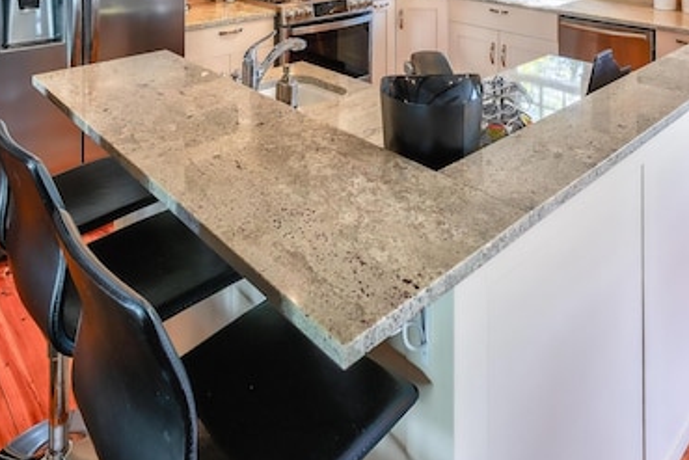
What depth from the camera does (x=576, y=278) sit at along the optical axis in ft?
4.56

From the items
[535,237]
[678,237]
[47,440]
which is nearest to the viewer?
[535,237]

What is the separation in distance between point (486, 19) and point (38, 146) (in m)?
3.03

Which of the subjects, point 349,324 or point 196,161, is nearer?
point 349,324

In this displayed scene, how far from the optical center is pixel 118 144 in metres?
1.47

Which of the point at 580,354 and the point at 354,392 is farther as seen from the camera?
the point at 580,354

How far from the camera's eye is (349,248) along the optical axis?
99cm

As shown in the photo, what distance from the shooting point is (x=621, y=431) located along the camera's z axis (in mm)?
1663

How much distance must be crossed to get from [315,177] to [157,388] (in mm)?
485

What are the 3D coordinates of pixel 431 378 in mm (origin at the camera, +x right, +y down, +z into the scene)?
(141, 238, 1150)

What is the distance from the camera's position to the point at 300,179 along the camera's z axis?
125 cm

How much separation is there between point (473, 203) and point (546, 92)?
56.4 inches

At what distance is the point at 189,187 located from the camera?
4.06ft

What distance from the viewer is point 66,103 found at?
70.7 inches

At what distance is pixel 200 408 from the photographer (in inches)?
46.6

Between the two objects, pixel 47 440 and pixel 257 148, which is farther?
pixel 47 440

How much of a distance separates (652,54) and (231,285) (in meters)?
3.11

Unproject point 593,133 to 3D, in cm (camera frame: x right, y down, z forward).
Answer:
(53, -21, 147)

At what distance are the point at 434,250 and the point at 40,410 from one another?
1949mm

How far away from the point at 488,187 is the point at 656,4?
373cm

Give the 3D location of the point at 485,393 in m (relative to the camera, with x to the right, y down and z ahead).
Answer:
(0.23, 0.27, 1.17)

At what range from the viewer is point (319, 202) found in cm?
115

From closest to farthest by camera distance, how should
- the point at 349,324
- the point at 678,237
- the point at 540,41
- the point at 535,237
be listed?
the point at 349,324 < the point at 535,237 < the point at 678,237 < the point at 540,41
